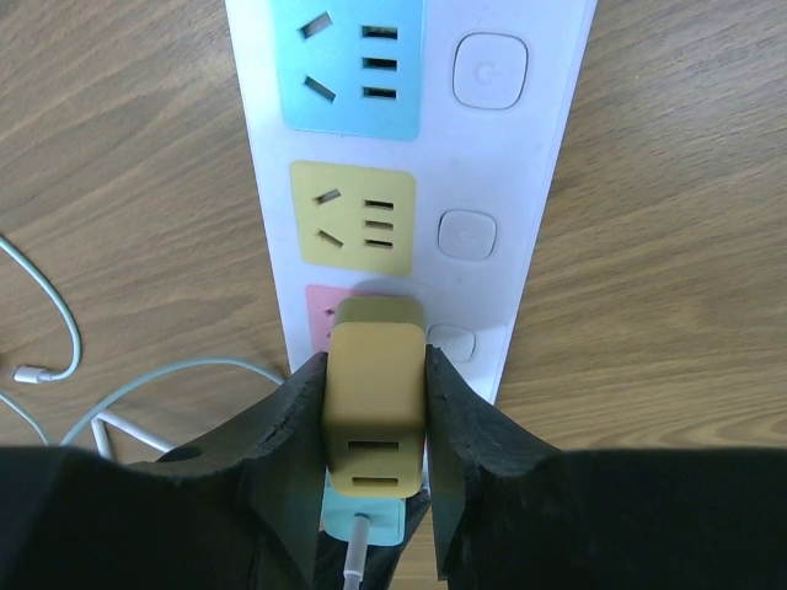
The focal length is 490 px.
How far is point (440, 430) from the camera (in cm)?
8.5
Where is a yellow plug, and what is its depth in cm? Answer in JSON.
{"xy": [375, 390], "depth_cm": 11.7}
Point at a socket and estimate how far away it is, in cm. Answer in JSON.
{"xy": [353, 209], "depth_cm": 12.1}
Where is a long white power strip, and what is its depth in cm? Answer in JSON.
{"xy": [406, 119], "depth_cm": 10.2}
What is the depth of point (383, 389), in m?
0.117
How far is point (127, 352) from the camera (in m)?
0.251
